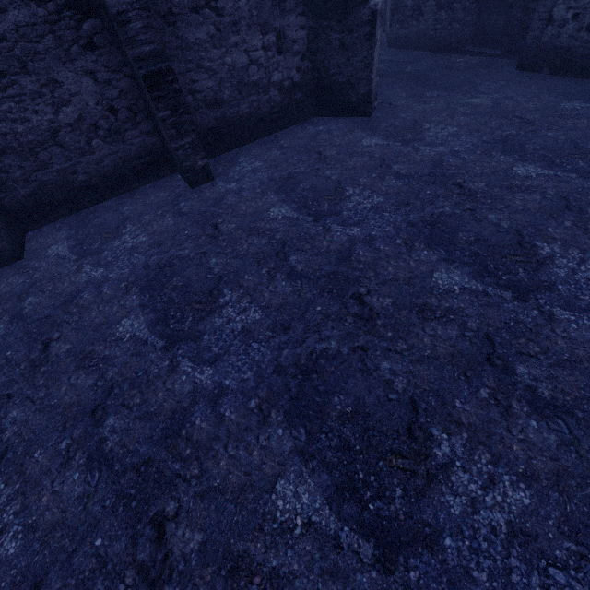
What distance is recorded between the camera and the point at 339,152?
7086 millimetres

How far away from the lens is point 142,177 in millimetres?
7344

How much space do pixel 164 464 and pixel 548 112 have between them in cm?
1013

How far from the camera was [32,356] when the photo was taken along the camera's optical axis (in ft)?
14.3

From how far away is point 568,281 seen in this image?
3.83 m

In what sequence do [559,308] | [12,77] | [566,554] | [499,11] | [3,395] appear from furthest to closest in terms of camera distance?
[499,11] > [12,77] > [3,395] > [559,308] > [566,554]

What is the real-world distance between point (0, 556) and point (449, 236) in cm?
653

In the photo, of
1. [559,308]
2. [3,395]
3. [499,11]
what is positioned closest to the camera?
[559,308]

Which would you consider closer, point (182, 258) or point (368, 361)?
point (368, 361)

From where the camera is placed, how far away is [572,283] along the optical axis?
3801 mm

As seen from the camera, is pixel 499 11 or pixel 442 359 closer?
pixel 442 359

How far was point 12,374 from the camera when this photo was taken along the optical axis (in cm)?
418

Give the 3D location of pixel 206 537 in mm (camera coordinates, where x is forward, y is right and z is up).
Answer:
(2652, -800, -2184)

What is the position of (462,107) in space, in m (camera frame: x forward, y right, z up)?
(7.72, 4.38, 4.91)

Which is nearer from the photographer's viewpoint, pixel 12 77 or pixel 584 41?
pixel 12 77

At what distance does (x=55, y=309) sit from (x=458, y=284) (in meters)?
6.33

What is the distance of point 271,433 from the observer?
3.15 meters

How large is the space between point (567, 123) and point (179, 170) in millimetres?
8766

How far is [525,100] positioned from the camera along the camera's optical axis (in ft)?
24.5

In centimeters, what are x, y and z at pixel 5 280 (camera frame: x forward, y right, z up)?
(568, -556, 28)

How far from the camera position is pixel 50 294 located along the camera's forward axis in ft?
17.1

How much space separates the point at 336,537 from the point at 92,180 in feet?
26.8

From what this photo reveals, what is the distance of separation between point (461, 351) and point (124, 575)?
3946mm
